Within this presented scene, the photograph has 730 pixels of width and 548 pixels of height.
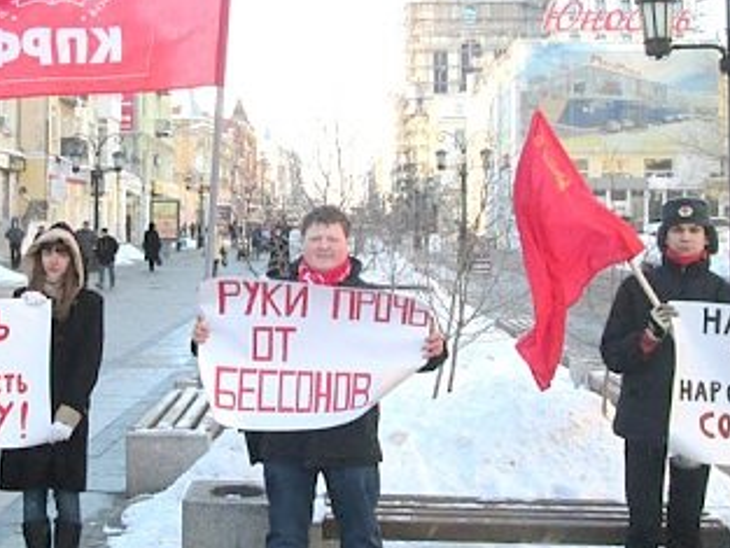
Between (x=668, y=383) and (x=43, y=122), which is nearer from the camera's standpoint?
(x=668, y=383)

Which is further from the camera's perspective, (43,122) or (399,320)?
(43,122)

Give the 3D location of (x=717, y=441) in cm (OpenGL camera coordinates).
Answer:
(145, -70, -496)

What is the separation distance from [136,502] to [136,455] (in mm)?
515

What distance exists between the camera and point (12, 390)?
5.15 metres

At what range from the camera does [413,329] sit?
5.04 meters

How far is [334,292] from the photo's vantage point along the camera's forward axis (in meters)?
5.02

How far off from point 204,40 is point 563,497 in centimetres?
301

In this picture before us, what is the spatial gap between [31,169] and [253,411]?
193ft

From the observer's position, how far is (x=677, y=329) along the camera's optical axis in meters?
4.99

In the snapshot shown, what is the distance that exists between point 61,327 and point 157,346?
1237 cm

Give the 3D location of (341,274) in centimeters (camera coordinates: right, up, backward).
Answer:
(-10, 0, -509)

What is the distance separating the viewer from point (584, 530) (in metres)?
5.28

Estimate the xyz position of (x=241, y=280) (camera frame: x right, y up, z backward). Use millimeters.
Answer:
(-537, -30, -5011)

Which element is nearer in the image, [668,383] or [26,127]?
[668,383]

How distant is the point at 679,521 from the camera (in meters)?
4.95

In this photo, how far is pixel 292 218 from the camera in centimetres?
2398

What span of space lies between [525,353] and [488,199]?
28.5ft

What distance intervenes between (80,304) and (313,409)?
4.10 feet

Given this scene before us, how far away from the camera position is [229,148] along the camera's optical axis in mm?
50648

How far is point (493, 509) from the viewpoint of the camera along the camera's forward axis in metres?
5.60
